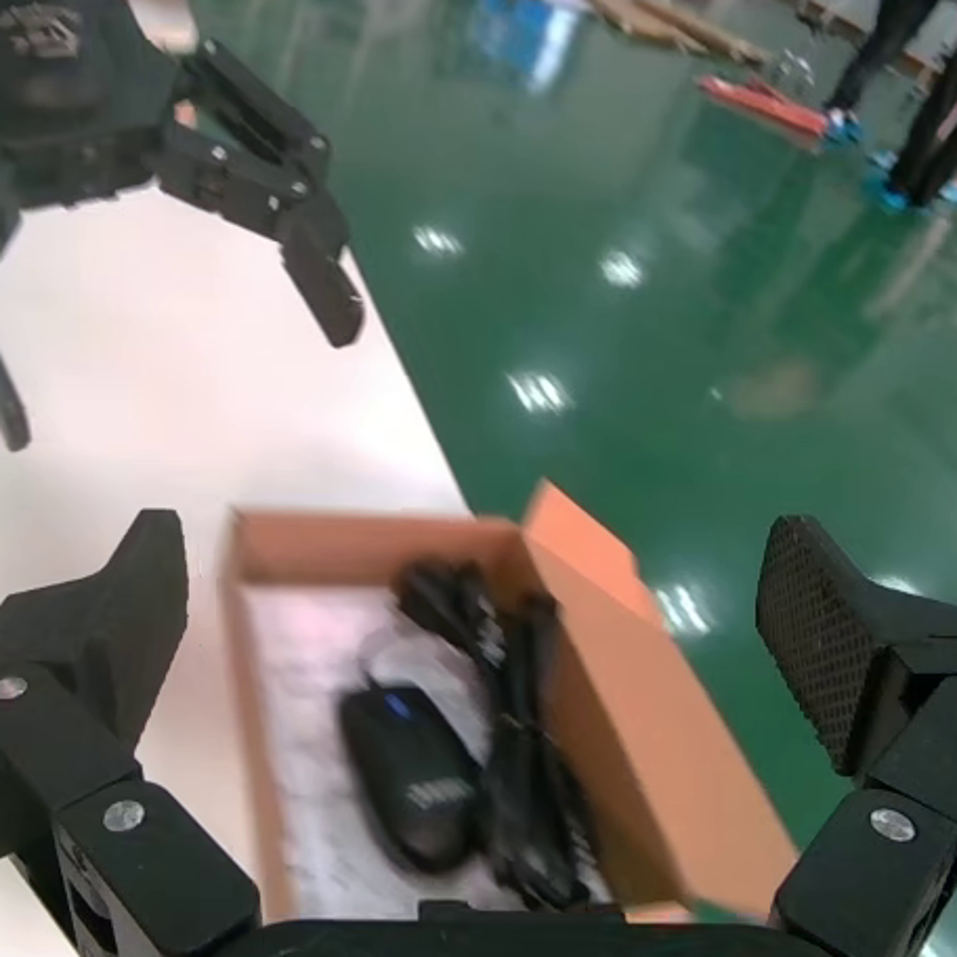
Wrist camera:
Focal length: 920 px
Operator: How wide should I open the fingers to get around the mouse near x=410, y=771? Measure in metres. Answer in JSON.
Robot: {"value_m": 0.056}
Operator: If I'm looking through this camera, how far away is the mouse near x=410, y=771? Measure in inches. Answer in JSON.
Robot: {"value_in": 17.2}
